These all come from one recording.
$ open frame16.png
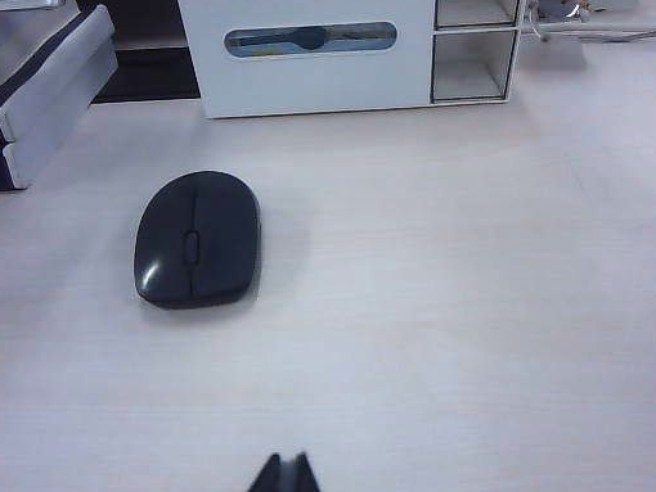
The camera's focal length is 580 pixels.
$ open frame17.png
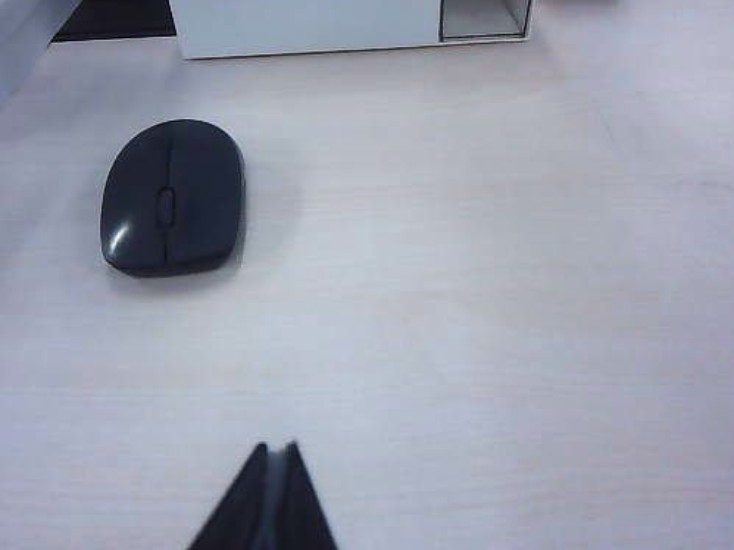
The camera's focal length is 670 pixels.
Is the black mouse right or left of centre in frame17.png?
left

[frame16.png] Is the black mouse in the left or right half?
left

